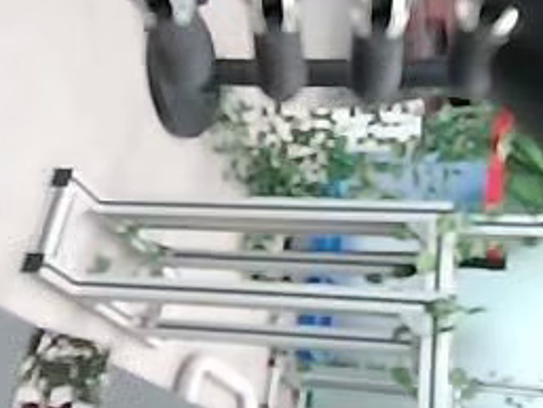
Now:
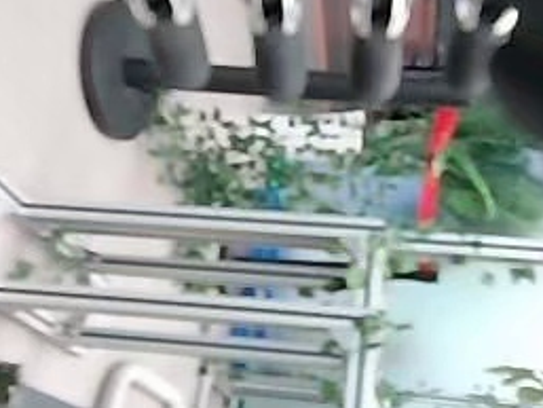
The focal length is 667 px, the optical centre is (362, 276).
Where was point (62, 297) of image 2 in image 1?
[139, 288]
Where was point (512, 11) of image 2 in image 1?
on the gripper
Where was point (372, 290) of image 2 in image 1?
[443, 274]
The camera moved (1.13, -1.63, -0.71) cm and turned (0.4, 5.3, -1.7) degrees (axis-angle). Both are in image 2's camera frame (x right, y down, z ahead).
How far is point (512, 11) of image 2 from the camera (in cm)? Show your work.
In image 1: it moves with the camera, so can't triangulate
Depth ≈ 7.5 cm
